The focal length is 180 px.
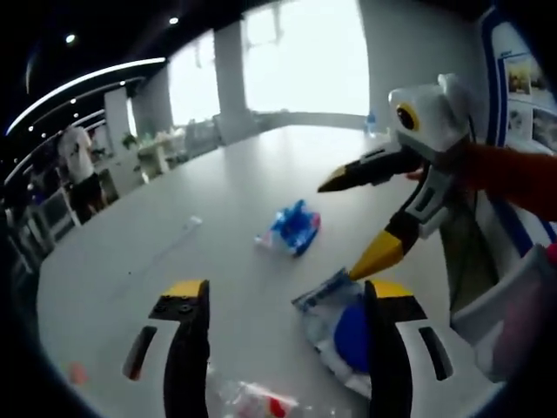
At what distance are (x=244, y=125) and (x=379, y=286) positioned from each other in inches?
61.39

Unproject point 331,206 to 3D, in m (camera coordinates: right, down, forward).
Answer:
(0.117, 0.006, 0.472)

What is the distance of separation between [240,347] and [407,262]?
320mm

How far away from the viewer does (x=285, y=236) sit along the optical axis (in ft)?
1.134

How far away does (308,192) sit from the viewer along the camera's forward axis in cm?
54.9

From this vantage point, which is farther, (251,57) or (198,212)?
(251,57)

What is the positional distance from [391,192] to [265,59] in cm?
255.8

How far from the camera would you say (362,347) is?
0.163 m

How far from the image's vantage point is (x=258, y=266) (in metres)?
0.319

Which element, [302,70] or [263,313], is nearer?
[263,313]

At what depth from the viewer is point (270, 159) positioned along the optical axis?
0.846m

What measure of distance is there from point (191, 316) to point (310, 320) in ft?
0.622

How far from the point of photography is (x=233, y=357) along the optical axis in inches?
6.83

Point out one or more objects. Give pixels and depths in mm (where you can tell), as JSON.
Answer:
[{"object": "blue tissue pack", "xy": [291, 229], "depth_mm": 379}, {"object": "red label", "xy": [277, 407]}, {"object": "white table", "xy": [218, 183], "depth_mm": 651}, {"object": "thin white strip", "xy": [193, 221], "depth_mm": 448}]

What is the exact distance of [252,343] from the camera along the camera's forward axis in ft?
0.637

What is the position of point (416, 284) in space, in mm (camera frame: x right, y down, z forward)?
(227, 139, 241)

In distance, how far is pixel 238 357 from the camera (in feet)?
0.571

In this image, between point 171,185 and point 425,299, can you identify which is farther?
point 171,185
